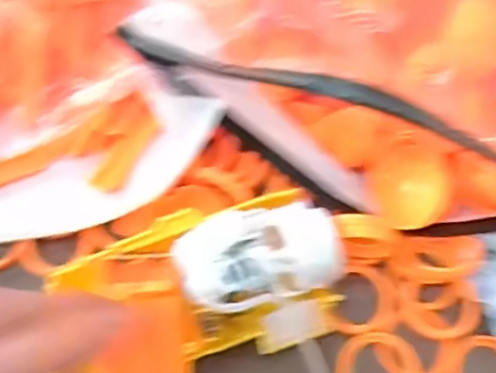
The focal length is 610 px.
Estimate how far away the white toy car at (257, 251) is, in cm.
28.0
